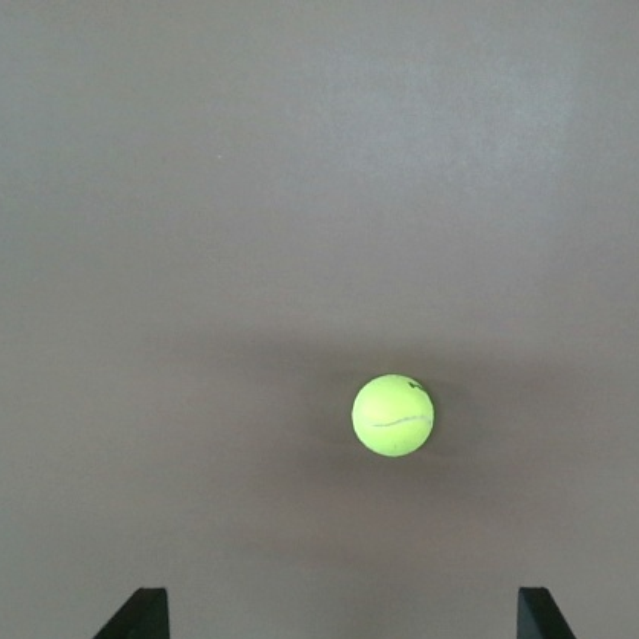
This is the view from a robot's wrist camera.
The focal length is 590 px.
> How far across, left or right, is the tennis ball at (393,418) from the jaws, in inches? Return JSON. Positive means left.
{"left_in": -0.7}
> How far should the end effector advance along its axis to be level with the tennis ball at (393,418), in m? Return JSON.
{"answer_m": 0.302}
